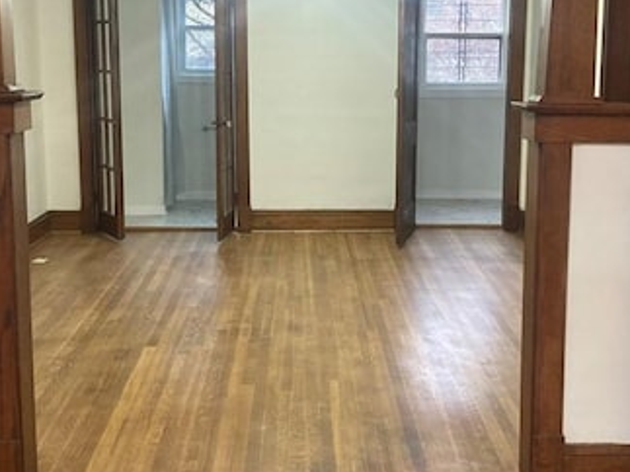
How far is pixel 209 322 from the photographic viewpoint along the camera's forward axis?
17.4 feet

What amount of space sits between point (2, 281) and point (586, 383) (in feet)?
6.33

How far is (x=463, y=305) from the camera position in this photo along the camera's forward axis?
5.63 m

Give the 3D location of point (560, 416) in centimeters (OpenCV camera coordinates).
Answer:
(83, 61, 318)

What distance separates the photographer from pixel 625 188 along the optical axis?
306cm

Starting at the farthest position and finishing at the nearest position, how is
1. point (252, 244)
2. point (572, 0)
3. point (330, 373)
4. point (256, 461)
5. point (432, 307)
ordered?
point (252, 244) → point (432, 307) → point (330, 373) → point (256, 461) → point (572, 0)

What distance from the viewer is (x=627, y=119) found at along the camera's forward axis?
3.01 metres

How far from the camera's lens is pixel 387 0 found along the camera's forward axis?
25.0 ft

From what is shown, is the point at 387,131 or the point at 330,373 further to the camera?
the point at 387,131

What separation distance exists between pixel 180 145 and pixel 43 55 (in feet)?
6.89

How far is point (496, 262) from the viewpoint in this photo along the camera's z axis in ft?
22.2

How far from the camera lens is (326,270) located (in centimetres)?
653

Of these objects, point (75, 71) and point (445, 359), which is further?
point (75, 71)

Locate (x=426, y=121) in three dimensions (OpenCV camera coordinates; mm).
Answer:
(1114, -1143, 9454)

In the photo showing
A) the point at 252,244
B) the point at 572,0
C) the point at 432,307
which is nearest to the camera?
the point at 572,0

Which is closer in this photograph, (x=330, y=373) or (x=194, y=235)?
(x=330, y=373)

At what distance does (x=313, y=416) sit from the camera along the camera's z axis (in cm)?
395

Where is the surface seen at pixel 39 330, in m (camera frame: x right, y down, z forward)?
(-1.45, 0.50, 5.19)

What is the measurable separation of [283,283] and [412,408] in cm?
225

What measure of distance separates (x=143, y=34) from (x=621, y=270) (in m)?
6.25

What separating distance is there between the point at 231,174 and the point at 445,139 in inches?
105

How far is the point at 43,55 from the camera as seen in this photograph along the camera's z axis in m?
7.66

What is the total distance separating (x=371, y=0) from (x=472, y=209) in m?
2.34
